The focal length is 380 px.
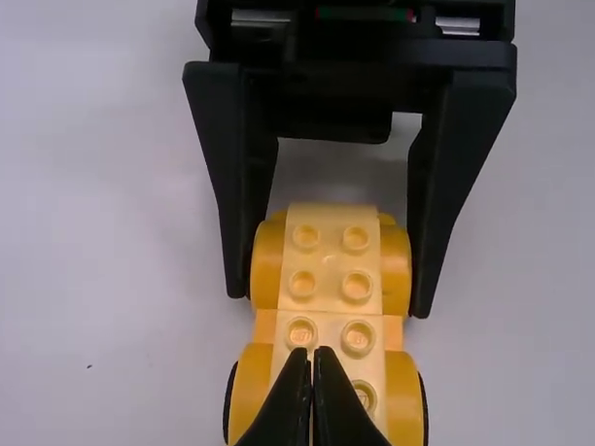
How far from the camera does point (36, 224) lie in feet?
0.576

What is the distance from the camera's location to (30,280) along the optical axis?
162mm

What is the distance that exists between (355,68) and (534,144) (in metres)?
0.130

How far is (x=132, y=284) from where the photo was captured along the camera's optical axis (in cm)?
15.9

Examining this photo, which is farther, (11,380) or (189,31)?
(189,31)

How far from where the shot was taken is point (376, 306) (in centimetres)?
11.5

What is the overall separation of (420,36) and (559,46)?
181mm

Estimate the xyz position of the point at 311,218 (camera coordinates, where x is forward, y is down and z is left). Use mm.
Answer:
(128, -2, -5)

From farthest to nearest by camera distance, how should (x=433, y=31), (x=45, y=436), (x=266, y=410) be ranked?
(x=45, y=436) > (x=433, y=31) > (x=266, y=410)

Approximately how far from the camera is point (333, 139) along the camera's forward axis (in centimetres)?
15.9

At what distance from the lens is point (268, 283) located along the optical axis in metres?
0.122

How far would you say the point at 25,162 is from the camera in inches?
7.67

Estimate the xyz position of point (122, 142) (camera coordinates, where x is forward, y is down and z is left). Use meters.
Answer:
(0.199, -0.042, 0.091)

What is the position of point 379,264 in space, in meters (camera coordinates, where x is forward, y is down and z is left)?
(0.120, 0.013, -0.026)

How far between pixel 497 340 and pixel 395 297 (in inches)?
2.17

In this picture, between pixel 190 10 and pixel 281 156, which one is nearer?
pixel 281 156

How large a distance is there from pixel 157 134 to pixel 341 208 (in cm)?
12.1

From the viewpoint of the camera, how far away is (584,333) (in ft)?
0.466

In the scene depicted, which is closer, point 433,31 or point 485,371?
point 433,31

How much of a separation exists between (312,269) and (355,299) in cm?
1.7

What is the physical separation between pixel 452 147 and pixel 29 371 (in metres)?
0.169

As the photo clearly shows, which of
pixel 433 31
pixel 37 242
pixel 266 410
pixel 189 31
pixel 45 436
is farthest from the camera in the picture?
pixel 189 31

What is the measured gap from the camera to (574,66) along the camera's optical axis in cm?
21.8
